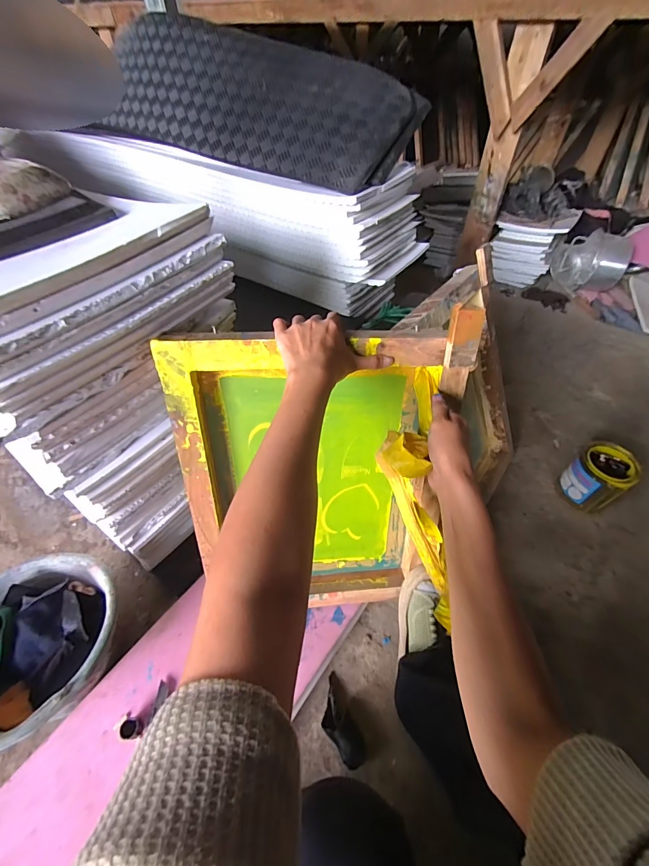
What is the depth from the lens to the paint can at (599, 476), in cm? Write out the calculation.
Edges: (565, 499), (630, 451)
Real span across the view ≈ 18.0 cm
Apparent span = √((630 − 565)² + (499 − 451)²) = 81 px
Focal length ≈ 360 px
Distance = focal length × real span / apparent span = 360 × 18.0 / 81 = 80.0 cm
